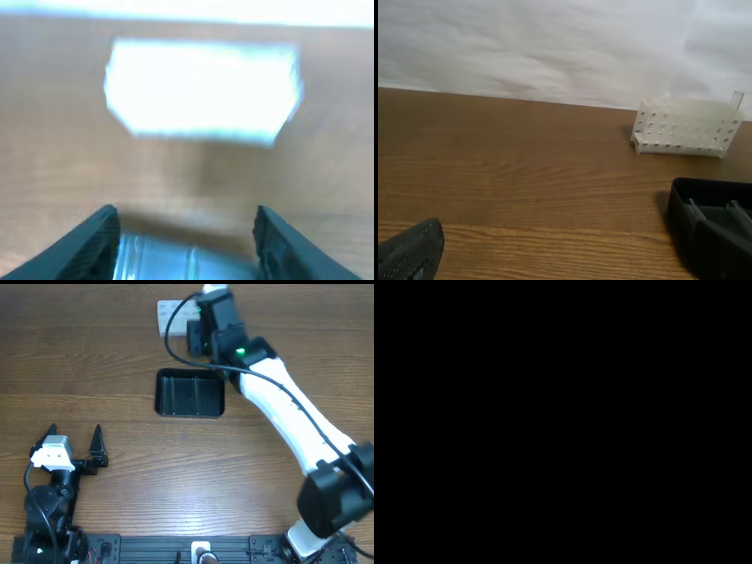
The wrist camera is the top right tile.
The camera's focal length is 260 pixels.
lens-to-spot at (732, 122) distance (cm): 45.0
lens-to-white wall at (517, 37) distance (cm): 55.4
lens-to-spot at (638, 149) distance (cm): 47.1
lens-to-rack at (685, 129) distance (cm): 45.8
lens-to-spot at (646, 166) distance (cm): 44.1
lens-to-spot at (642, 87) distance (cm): 61.8
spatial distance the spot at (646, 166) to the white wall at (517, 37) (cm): 38.0
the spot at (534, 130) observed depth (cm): 50.0
